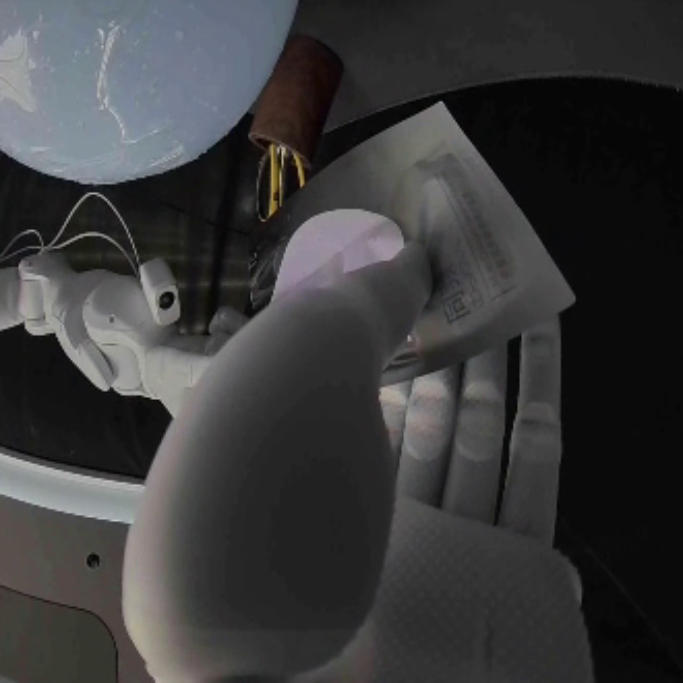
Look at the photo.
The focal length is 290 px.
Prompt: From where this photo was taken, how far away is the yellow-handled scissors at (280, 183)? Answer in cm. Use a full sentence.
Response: Judging by eye, the yellow-handled scissors at (280, 183) are 32.7 cm from the camera.

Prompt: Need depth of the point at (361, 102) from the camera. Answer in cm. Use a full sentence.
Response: The scene depth at the point at (361, 102) is 34.9 cm.

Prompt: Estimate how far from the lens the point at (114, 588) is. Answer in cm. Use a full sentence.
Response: In camera coordinates, the point at (114, 588) has a depth of 81.6 cm.

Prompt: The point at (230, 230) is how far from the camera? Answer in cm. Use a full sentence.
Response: The range from the camera to the point at (230, 230) is 112.1 cm.

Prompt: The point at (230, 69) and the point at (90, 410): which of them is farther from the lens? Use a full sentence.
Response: Between the point at (90, 410) and the point at (230, 69), the one that lies farther from the camera is the point at (90, 410).

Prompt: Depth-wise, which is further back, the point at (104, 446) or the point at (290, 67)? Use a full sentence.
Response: From the camera's viewpoint, the farther of the point at (104, 446) and the point at (290, 67) is the point at (104, 446).

